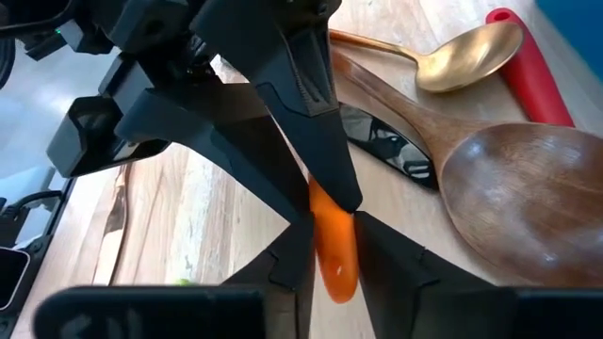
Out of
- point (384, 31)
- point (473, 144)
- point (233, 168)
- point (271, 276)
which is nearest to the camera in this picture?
point (271, 276)

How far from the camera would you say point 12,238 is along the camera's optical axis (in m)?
0.236

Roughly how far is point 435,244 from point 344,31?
0.170m

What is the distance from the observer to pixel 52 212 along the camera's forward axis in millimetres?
277

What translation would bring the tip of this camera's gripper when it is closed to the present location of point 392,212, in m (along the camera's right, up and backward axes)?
(0.032, -0.001, -0.036)

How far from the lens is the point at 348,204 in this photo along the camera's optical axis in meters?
0.108

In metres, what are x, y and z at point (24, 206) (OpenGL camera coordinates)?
(-0.238, -0.030, -0.257)

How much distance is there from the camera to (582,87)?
136mm

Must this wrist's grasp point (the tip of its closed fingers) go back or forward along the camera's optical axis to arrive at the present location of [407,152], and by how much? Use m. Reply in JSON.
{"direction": "forward", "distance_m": 0.045}

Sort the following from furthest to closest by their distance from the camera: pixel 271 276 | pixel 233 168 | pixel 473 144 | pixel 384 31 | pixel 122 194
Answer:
pixel 122 194, pixel 384 31, pixel 473 144, pixel 233 168, pixel 271 276

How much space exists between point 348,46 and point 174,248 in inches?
7.08

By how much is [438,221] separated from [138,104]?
129mm

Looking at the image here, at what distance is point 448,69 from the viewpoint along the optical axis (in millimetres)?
155

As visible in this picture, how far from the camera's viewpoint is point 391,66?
19.0cm

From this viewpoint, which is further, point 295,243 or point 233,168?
point 233,168

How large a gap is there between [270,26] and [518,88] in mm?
124

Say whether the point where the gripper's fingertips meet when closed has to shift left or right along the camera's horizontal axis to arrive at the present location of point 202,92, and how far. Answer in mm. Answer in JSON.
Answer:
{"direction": "left", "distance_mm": 51}

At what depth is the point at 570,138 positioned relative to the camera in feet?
0.385

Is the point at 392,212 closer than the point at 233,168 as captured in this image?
No

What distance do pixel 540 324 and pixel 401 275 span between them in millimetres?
30

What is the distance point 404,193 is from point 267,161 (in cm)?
7.1

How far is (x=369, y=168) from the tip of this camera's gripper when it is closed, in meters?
0.062

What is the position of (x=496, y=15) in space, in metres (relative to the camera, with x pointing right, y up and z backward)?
(0.106, 0.086, -0.166)

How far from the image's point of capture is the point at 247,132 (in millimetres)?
121

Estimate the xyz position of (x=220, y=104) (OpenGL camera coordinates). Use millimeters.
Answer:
(-33, 26, -122)

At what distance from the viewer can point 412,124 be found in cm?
15.7

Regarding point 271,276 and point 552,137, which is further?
point 552,137
